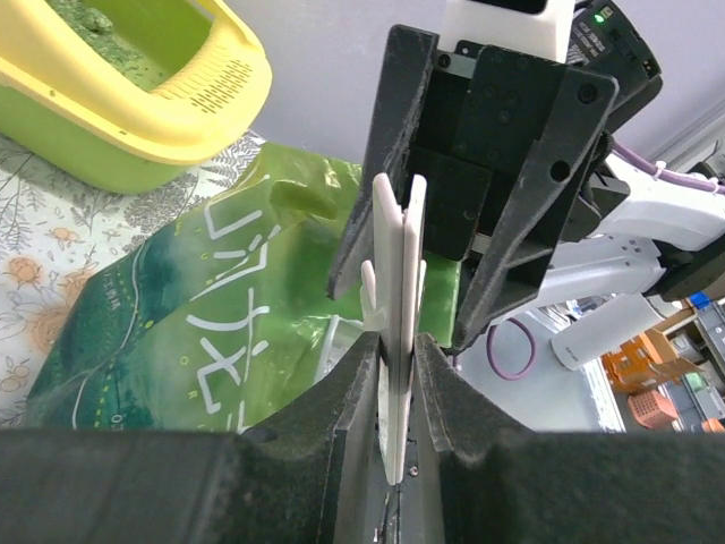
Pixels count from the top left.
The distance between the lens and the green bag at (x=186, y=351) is 7.9 inches.
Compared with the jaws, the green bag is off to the left.
